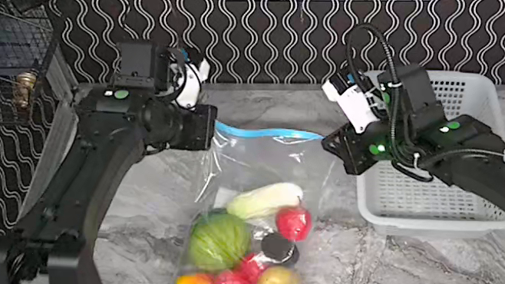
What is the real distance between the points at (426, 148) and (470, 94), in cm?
48.1
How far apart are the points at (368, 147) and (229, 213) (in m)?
0.277
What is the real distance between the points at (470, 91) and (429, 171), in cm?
48.9
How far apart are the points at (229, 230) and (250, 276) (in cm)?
7.9
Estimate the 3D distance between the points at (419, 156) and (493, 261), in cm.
38.7
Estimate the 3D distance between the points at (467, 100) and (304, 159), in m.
0.418
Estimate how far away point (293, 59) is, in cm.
122.5
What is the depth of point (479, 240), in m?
1.001
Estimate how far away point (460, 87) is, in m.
1.123
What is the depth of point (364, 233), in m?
1.009
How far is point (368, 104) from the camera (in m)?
0.807
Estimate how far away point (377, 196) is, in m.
1.054
